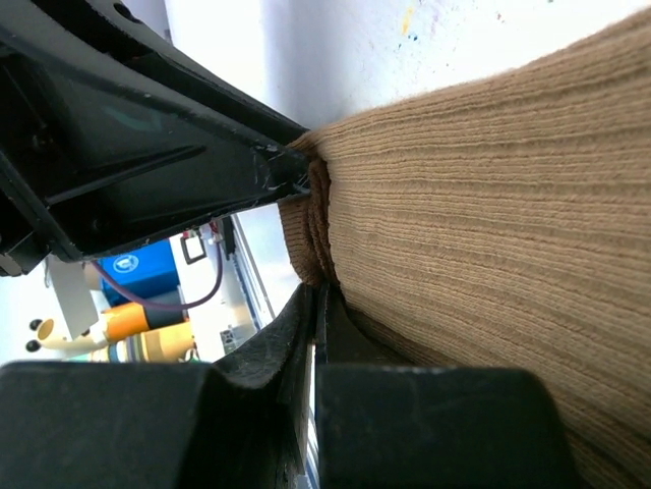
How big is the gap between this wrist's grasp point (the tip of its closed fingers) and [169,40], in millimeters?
602

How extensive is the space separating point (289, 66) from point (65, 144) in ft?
0.26

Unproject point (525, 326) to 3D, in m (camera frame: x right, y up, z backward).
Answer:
(0.034, -0.015, -0.071)

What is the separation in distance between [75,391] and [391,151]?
75mm

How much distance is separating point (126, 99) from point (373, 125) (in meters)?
0.07

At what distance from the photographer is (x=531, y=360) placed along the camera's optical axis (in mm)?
70

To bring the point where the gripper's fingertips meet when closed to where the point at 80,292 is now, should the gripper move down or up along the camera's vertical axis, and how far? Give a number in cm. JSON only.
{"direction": "down", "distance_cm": 11.0}

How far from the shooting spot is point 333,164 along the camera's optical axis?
117mm

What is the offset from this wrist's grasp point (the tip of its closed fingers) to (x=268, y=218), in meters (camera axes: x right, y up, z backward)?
(-0.036, 0.033, -0.102)

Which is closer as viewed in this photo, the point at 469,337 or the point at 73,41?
the point at 469,337

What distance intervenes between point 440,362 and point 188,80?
0.373ft

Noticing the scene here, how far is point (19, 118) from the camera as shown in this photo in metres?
0.11

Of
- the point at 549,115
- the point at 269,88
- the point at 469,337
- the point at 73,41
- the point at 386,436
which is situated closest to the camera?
the point at 386,436

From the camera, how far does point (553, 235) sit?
0.06 m

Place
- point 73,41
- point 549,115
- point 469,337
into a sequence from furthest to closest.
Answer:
point 73,41, point 469,337, point 549,115

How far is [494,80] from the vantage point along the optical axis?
63 millimetres

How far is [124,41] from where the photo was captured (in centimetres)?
12.9

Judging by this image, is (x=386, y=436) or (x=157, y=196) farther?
(x=157, y=196)

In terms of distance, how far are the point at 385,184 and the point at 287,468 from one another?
0.06m

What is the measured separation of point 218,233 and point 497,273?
1.407 feet

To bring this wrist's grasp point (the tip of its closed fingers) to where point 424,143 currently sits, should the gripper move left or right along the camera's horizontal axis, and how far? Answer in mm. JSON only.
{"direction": "right", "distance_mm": 24}

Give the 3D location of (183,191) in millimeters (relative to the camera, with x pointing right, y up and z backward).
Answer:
(-48, 16, -127)

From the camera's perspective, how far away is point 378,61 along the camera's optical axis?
0.09 m

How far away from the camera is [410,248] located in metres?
0.09

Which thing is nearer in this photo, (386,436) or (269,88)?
(386,436)

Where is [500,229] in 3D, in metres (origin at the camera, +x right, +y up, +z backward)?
(0.030, 0.002, -0.071)

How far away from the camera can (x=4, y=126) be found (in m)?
0.11
